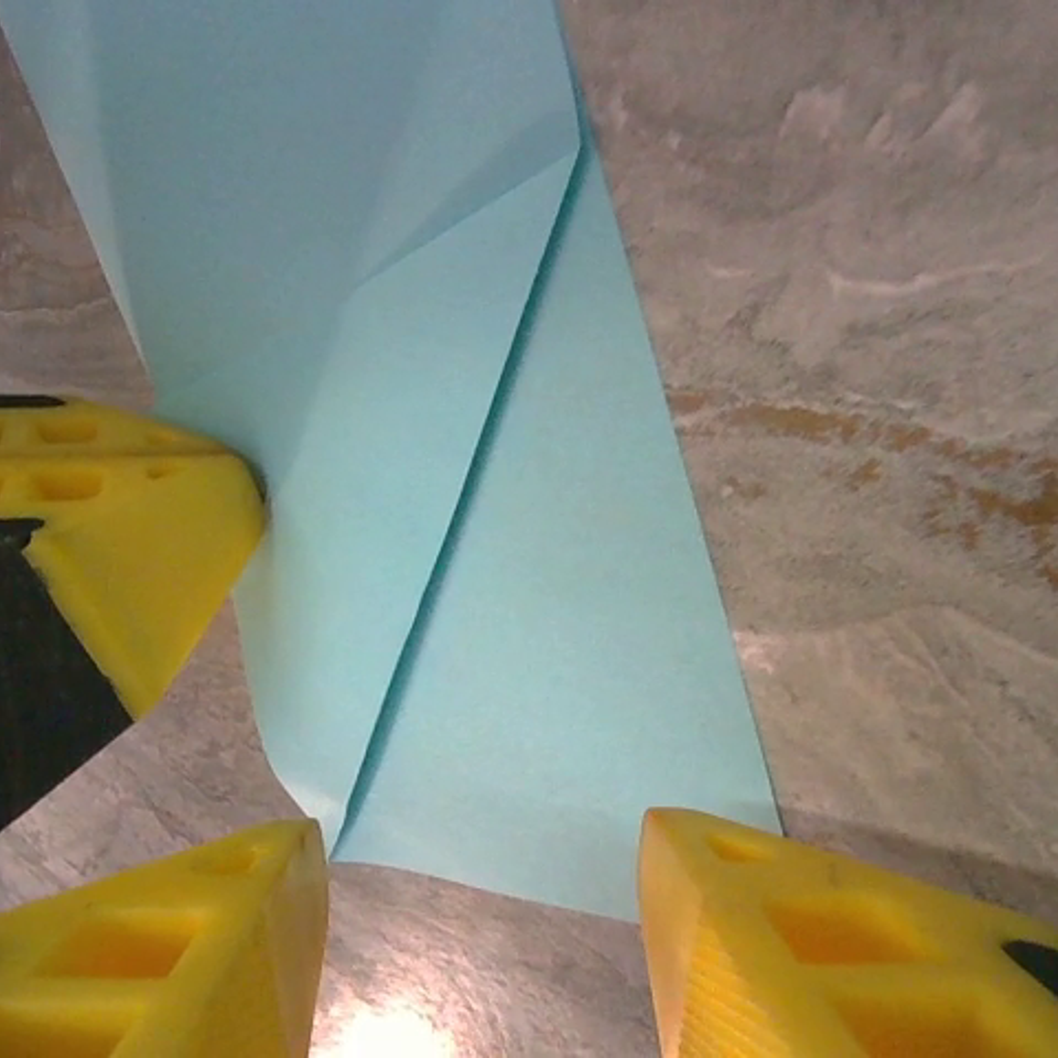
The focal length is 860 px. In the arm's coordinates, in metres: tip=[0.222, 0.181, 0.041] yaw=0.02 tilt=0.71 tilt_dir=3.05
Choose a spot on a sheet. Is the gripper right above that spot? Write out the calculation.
Sheet: pixel (538, 664)
Spot straight below the gripper: (625, 733)
Gap right in the picture ≈ -0.014 m
Gap up in the picture ≈ 0.006 m
Picture right, in the arm's axes = (cos(yaw), sin(yaw)) = (cos(0.02), sin(0.02)) = (1.000, 0.020)
Picture up, in the arm's axes = (-sin(yaw), cos(yaw)) = (-0.020, 1.000)
Move = gap right × picture right + gap up × picture up = -0.014 × (1.000, 0.020) + 0.006 × (-0.020, 1.000) = (-0.014, 0.006) m
Target = tip + move = (0.222, 0.181) + (-0.014, 0.006) = (0.208, 0.187) m
Distance to move = √((-0.014)² + 0.006²) = 0.015 m
Lined up (within 0.02 m)? 0.015 < 0.02, so yes
